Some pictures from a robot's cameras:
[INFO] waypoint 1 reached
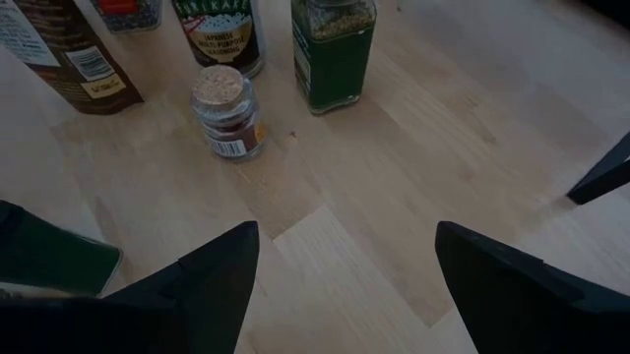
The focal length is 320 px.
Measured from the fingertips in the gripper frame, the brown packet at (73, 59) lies 17.0 cm to the left, 5.6 cm up and 12.3 cm forward.
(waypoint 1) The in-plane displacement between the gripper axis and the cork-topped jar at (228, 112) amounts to 6.5 cm to the left and 2.6 cm up.
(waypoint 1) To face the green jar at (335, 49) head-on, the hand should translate 0.1 cm to the left and 6.1 cm up.
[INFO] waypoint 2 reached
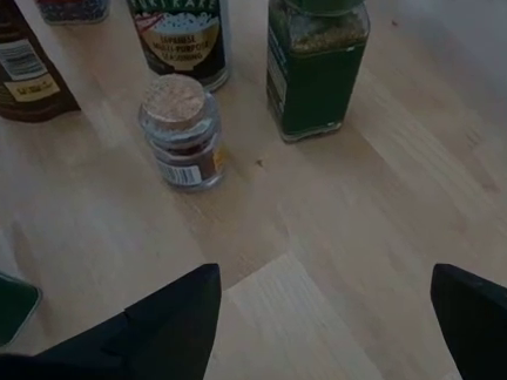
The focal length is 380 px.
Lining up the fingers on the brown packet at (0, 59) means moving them 16.8 cm to the left and 6.2 cm up.
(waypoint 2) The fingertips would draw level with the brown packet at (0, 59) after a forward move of 12.3 cm.
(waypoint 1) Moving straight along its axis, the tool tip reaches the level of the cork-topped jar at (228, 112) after 9.7 cm.
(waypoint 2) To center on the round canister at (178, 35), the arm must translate left.
